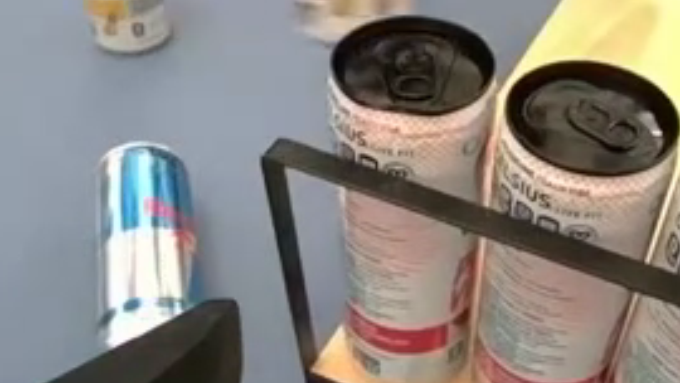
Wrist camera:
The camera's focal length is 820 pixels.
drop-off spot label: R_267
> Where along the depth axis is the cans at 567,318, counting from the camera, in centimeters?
Roughly 27.1 centimetres.
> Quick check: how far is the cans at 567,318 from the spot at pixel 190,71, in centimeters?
Roughly 41.2 centimetres.
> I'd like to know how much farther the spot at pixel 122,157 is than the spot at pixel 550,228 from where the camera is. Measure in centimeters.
Roughly 22.4 centimetres.
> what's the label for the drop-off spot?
the drop-off spot is labelled R_267.
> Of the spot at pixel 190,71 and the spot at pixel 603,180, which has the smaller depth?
The spot at pixel 603,180.
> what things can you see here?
there are celsius cans, a blue and silver can, a wooden holder with a black bar, part of a black gripper and a couple of cut-off items at the top.
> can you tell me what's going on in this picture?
a few white celsius cans with black tops stand in a light wood holder with a black bar across the front, while a blue and silver can and a couple of other items sit on a grey-blue surface nearby.
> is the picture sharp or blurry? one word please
blurry
